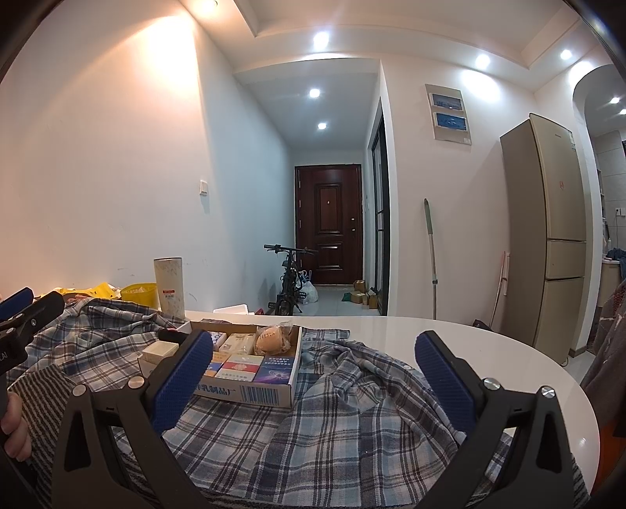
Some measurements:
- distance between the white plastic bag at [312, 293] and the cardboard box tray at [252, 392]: 291.5 cm
